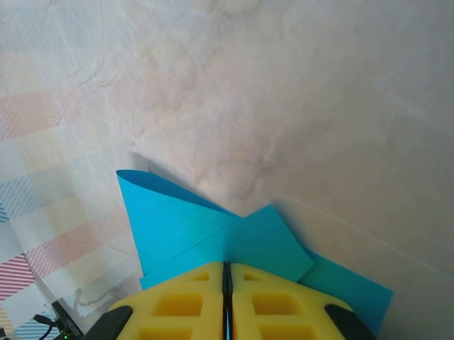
<question>Robot, how far are your fingertips from the paper at (185,227)? In centimeters, please.</question>
<answer>2.2</answer>
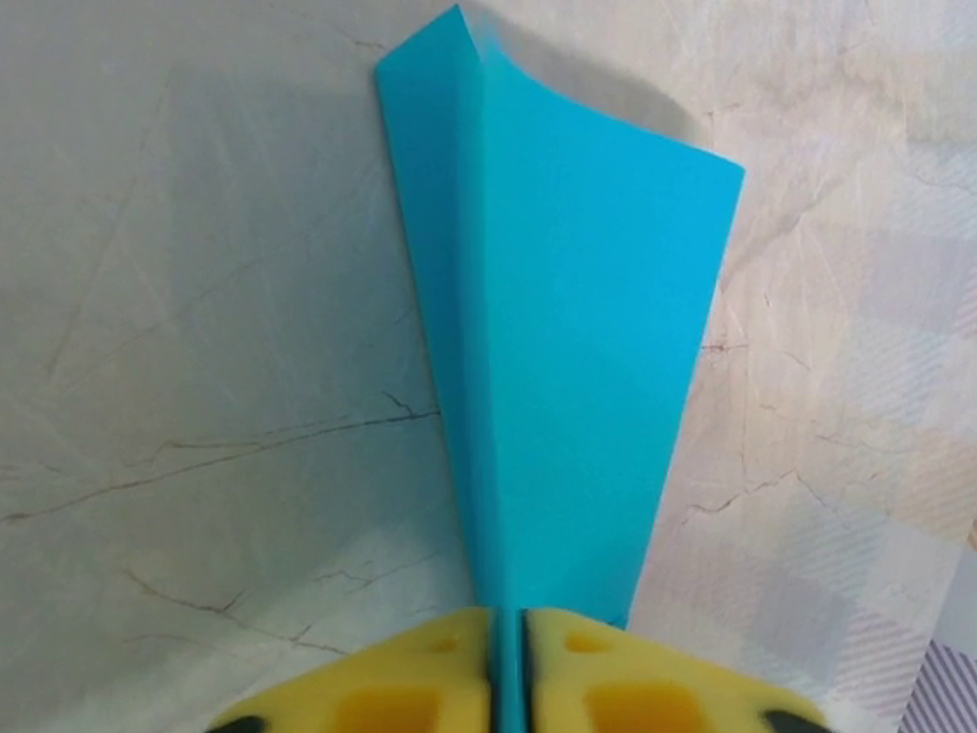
<question>Robot, how far are your fingertips from the teal-blue creased paper sheet at (559,315)? In centimeters, please.</question>
<answer>5.4</answer>
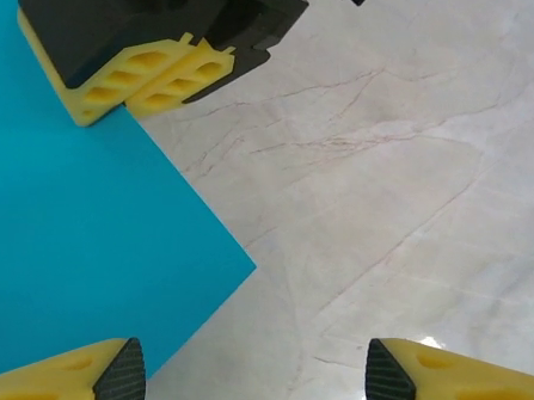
<question>Robot, how far are your fingertips from the sheet at (18,209)? In centimeters, please.</question>
<answer>11.4</answer>
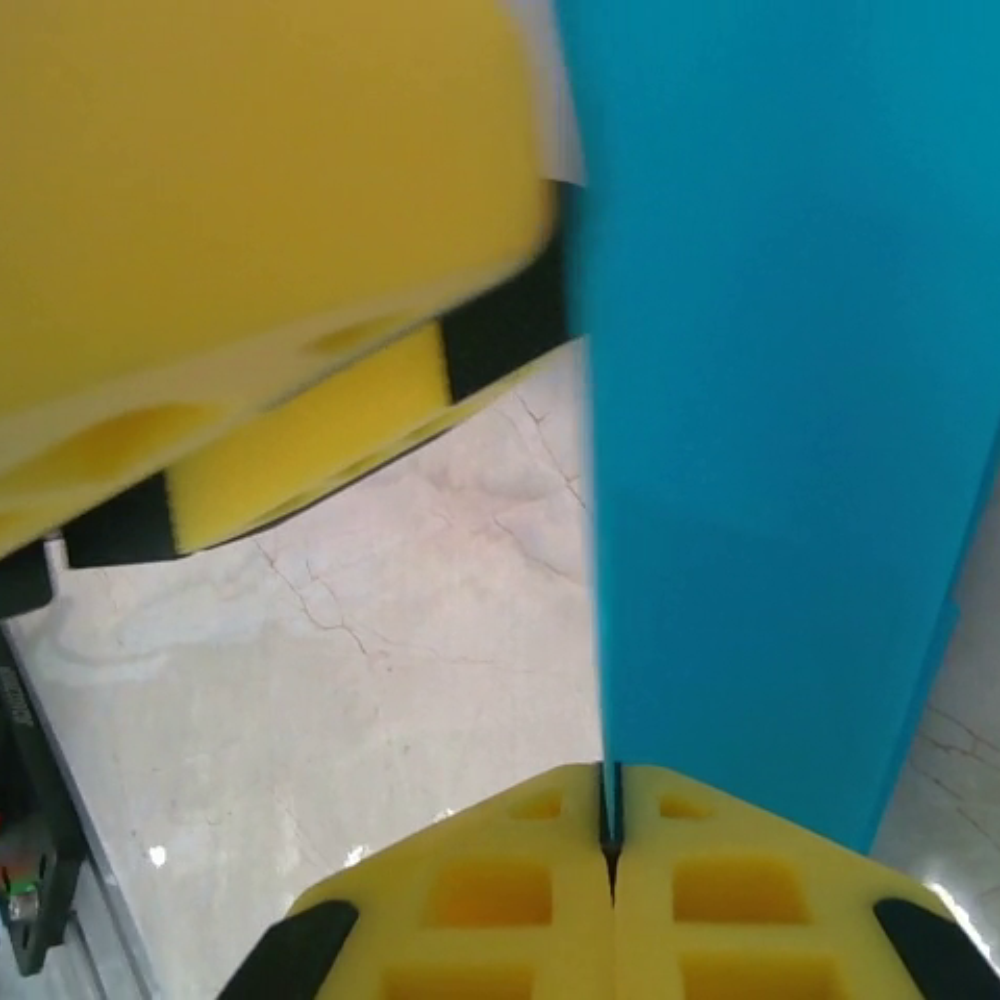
<question>Robot, how far are your fingertips from the teal paper at (817,376)? In centimeters, please.</question>
<answer>5.9</answer>
